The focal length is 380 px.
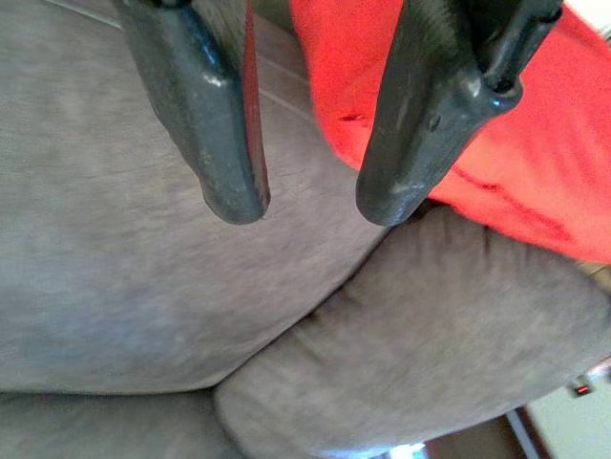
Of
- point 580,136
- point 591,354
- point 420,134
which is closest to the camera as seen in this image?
point 420,134

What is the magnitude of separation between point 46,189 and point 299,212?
18.8 cm

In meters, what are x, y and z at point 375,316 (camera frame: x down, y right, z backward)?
(0.088, 0.069, -0.380)

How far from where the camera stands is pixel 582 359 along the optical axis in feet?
1.144

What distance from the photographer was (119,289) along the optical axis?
334 mm

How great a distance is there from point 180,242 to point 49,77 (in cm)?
14.4

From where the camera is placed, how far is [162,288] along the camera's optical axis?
34.7cm

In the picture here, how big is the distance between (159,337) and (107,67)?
28.6cm

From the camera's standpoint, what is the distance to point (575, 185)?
0.218 meters

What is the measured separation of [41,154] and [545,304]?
40.4cm

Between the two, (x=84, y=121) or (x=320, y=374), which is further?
(x=320, y=374)

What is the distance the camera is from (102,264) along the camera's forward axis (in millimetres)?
308

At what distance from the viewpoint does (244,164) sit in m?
0.069

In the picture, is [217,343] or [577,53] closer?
[577,53]

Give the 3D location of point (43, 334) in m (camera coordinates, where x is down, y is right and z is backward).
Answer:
(0.103, -0.260, -0.368)

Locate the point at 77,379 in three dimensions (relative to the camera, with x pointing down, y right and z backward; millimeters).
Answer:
(189, -291, -473)

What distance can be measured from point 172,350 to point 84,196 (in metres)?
0.247

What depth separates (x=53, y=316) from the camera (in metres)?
0.346

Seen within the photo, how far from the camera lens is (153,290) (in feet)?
1.132

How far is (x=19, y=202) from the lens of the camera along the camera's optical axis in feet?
0.844

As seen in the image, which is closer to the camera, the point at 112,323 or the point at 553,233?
the point at 553,233

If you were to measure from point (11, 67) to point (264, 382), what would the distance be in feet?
1.483

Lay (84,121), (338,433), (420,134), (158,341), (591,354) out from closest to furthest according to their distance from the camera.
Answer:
(420,134) < (84,121) < (591,354) < (158,341) < (338,433)
